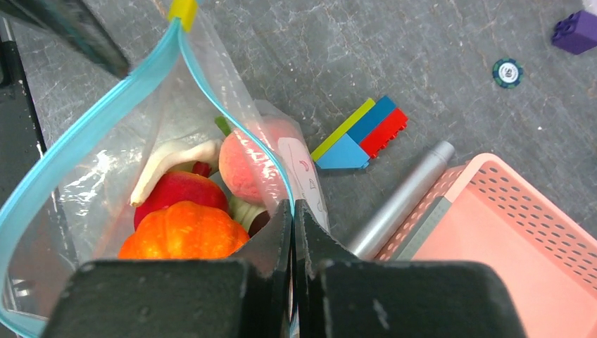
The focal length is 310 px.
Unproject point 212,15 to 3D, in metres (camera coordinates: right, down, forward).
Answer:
(-0.102, -0.186, 0.363)

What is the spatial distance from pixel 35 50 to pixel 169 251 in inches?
13.18

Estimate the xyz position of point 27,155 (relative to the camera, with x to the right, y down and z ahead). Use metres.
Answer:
(-0.295, -0.016, 0.329)

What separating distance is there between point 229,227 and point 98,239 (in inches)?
8.97

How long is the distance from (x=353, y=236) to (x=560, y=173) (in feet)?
0.941

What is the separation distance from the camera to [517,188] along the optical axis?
299mm

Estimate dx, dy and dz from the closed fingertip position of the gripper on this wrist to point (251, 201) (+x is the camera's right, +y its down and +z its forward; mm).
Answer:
(-32, 7, 77)

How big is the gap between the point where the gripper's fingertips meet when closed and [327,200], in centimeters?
21.2

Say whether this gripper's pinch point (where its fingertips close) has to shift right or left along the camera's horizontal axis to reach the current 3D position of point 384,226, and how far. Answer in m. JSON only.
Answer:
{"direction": "right", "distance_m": 0.095}

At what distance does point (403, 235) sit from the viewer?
32.9 cm

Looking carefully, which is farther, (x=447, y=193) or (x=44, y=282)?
(x=44, y=282)

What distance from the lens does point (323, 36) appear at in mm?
373

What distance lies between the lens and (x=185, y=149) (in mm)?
247

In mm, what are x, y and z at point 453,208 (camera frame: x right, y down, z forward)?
(189, 46, 367)

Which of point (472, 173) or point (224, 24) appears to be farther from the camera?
point (224, 24)

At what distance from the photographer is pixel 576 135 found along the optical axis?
1.287 ft

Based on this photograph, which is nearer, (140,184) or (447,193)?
(140,184)

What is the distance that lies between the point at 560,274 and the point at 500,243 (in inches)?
3.37

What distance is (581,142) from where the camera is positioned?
39.2cm

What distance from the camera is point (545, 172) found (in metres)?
0.384

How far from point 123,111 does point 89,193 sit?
25.0 cm

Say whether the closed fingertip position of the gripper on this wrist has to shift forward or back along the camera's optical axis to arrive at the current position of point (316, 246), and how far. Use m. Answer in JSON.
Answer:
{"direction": "back", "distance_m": 0.063}

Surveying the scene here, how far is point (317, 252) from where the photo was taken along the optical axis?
83 millimetres

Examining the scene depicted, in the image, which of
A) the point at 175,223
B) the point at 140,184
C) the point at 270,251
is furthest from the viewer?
the point at 140,184

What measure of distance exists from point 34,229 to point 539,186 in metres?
0.595

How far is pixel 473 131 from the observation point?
380mm

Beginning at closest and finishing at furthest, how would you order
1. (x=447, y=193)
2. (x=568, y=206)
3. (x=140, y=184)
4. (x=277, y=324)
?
(x=277, y=324) < (x=140, y=184) < (x=447, y=193) < (x=568, y=206)
